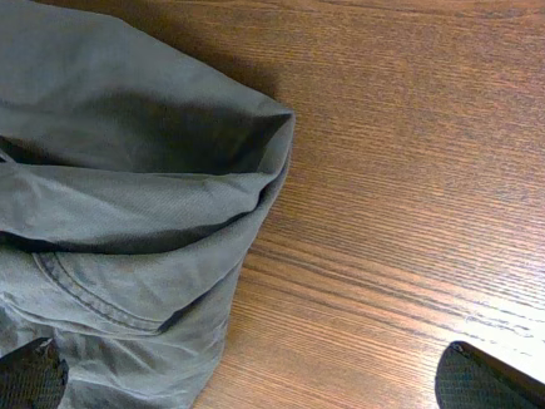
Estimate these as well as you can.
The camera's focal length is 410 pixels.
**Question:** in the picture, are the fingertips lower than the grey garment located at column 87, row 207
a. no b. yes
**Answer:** b

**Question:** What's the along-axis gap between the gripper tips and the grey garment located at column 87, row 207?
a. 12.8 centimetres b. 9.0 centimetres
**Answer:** b

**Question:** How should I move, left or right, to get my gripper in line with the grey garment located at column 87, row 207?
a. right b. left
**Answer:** b

